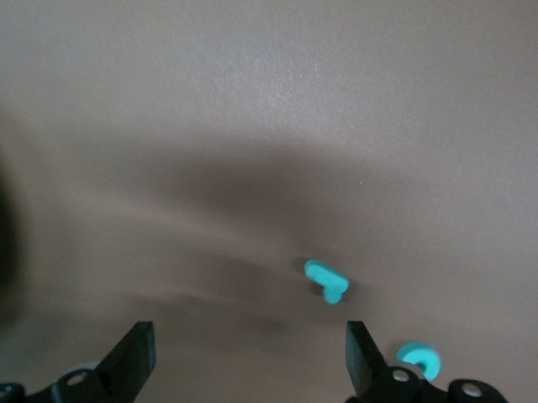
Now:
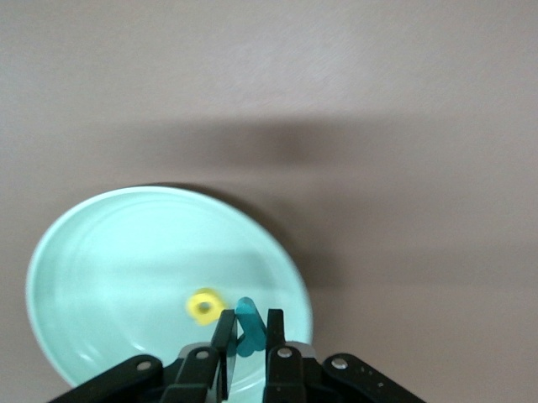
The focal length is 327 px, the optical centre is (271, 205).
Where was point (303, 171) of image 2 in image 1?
[50, 93]
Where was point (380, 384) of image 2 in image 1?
on the gripper
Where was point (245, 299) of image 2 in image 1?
moved
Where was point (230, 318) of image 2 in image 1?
on the gripper
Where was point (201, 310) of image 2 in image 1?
out of view
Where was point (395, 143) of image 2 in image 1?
[174, 97]
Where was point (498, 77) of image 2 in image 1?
[307, 61]
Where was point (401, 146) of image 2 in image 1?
[180, 104]
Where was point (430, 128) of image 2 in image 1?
[220, 93]
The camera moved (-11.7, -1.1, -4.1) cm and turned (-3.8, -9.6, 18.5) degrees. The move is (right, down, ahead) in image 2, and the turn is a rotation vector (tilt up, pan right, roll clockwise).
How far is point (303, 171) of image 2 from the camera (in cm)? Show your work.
Same point in image 1: (50, 93)
Lens distortion: small
Corrected for the turn = (50, 93) rotated by (3.8, 9.6, -18.5) degrees = (94, 143)
Disparity in x = 94 − 303 = -209 px
Pixels from centre = 94 − 271 = -177 px
Depth = (focal length × move right − pixels from centre × move ahead) ÷ disparity = (327 × (-11.7) − (-177) × (-4.1)) ÷ (-209) = (-3825.9 − 725.7) ÷ (-209) = -4551.6 ÷ (-209) = 21.8 cm
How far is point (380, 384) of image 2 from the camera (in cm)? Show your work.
Same point in image 1: it moves with the camera, so can't triangulate
Estimated depth ≈ 9.8 cm
